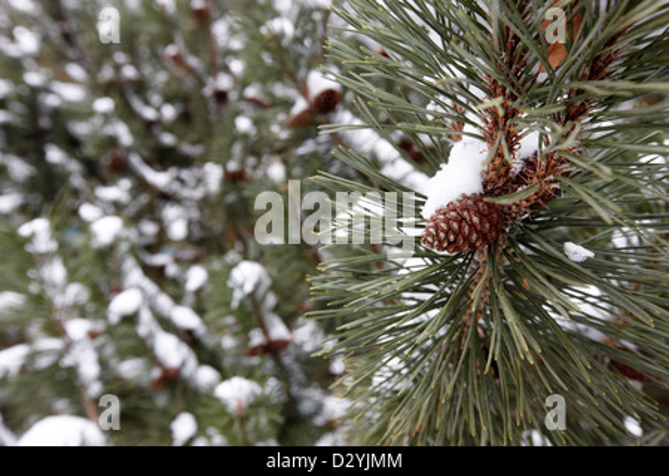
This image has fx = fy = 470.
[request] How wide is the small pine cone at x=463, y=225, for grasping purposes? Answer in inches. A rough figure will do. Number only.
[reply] 1
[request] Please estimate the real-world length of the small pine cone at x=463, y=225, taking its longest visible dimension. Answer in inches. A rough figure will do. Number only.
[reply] 2
